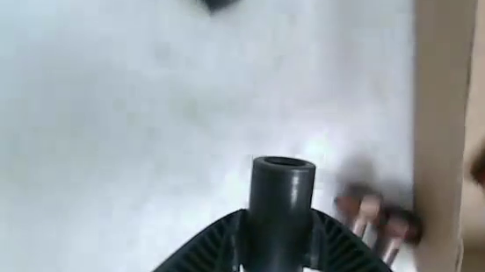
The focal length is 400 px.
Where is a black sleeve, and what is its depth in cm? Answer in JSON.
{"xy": [282, 188], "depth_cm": 11.3}
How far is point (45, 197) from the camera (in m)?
0.149
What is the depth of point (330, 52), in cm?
14.4
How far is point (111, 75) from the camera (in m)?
0.139
